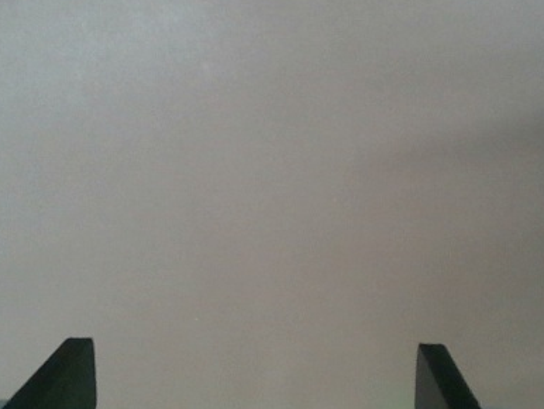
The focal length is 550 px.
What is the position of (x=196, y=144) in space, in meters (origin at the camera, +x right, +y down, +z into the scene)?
(-0.085, -0.069, 0.623)

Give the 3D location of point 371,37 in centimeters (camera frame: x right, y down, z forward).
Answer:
(10.7, -18.0, 57.6)

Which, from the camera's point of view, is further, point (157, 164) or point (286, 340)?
point (286, 340)

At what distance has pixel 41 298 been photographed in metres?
0.69

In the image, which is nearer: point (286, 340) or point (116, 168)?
point (116, 168)

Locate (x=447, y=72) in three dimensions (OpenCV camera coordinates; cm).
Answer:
(19.1, -14.4, 58.1)

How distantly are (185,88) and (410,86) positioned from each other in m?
0.25

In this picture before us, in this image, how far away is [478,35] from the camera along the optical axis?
22.35 inches

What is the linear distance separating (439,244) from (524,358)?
19.0 centimetres

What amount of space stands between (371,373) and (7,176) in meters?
0.50

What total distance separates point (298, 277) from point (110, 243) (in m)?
0.23

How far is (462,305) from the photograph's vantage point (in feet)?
2.17

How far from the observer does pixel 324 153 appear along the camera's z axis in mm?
616

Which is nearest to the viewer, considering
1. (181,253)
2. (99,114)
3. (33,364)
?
(99,114)

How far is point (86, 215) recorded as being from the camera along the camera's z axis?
657 millimetres

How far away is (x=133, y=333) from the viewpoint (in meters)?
0.70

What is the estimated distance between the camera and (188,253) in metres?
0.66

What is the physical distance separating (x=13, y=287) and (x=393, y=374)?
19.13 inches

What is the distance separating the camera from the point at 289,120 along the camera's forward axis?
1.994 feet

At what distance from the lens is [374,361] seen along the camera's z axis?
0.69 metres

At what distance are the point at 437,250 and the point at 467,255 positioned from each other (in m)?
0.04

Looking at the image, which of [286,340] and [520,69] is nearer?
[520,69]

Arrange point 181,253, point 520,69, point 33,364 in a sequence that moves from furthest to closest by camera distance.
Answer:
point 33,364
point 181,253
point 520,69
